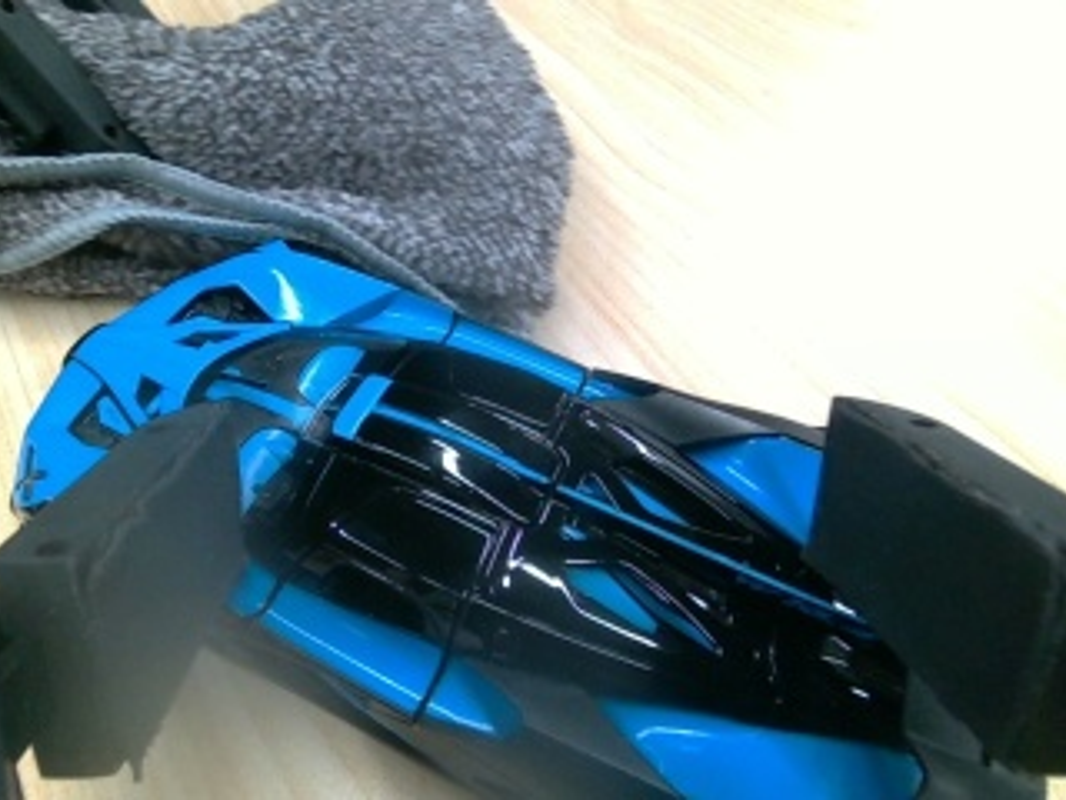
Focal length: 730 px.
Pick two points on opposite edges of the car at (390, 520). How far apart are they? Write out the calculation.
Real size ≈ 11.8 cm
Edge pixels: (44, 400), (904, 698)
Apparent size = √((904 − 44)² + (698 − 400)²) = 910 px
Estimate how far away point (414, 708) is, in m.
0.078
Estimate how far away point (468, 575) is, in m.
0.081
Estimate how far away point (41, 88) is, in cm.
13.3
